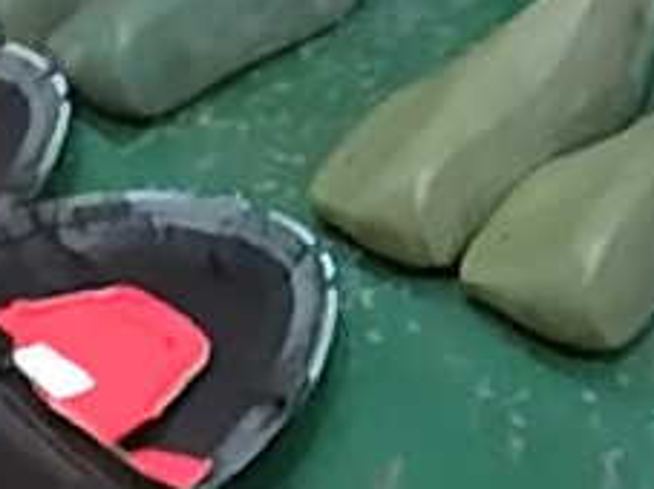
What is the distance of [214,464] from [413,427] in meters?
0.108

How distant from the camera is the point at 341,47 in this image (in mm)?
1051

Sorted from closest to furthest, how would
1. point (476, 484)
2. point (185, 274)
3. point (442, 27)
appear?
1. point (476, 484)
2. point (185, 274)
3. point (442, 27)

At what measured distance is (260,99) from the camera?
100.9cm

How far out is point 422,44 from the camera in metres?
1.055

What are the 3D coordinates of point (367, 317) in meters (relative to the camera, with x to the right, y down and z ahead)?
(0.020, 0.036, 0.856)

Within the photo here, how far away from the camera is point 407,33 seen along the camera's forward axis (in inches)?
41.71

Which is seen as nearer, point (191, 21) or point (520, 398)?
point (520, 398)

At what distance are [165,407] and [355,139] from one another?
0.690 feet

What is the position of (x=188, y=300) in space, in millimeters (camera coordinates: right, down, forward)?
(-69, 28, 855)

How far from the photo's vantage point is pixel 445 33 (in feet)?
3.478

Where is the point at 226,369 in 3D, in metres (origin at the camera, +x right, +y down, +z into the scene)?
(-0.048, 0.059, 0.817)

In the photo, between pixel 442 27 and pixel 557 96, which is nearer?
pixel 557 96

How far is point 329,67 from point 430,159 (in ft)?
0.615

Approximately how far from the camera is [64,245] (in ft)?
2.782

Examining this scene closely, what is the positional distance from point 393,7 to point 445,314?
273 millimetres

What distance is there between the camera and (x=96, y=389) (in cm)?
77.2

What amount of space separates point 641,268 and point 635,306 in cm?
1.8

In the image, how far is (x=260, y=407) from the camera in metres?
0.765

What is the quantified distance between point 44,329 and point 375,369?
6.24 inches

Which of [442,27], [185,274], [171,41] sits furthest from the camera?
[442,27]

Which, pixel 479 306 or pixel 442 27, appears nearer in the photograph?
pixel 479 306

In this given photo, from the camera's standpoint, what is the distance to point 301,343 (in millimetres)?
805
